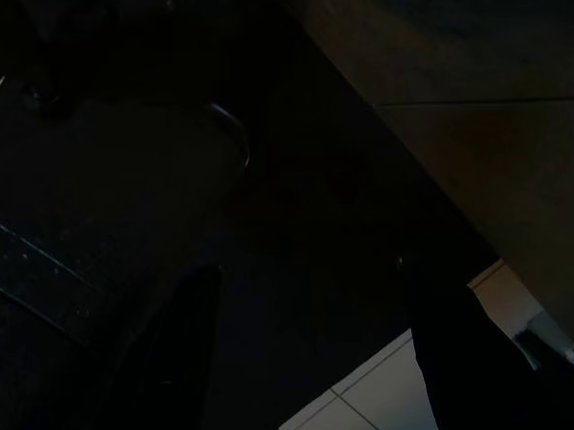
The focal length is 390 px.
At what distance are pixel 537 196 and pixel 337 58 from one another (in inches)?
11.33

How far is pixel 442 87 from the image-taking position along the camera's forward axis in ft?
1.00

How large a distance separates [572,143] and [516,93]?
0.04m

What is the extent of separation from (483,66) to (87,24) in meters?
0.56

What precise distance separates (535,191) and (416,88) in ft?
0.45

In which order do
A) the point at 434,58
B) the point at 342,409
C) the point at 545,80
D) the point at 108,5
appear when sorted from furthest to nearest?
the point at 342,409
the point at 108,5
the point at 434,58
the point at 545,80

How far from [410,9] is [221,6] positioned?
1.253 feet

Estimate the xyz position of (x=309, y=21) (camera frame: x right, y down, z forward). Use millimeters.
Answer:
(26, -227, 454)

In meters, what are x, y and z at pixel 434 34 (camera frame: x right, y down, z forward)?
(0.096, -0.118, 0.254)

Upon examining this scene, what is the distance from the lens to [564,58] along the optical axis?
0.553 feet

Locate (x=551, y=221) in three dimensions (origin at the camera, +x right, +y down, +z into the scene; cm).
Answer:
(21.3, 0.5, 31.7)

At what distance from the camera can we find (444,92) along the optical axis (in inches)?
12.28

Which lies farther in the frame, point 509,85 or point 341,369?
point 341,369

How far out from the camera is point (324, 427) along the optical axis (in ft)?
2.71

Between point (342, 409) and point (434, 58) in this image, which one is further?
point (342, 409)

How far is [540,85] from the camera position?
0.20 m

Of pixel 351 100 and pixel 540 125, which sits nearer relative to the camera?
pixel 540 125

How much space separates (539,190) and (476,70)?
0.362ft

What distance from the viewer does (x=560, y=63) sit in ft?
0.57

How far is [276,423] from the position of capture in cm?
78.4

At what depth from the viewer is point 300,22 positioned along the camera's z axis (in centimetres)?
50.9

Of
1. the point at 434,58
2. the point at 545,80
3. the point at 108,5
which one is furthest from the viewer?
the point at 108,5

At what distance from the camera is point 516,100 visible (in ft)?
0.75
